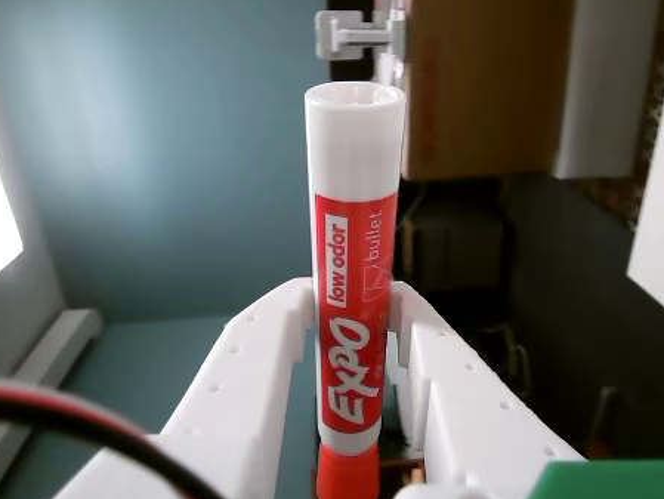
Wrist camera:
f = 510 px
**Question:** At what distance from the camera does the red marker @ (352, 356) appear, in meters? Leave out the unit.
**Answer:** 0.14

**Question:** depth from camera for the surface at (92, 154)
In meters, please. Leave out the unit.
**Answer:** 3.37

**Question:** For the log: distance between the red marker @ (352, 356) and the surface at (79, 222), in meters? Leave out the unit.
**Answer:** 3.82

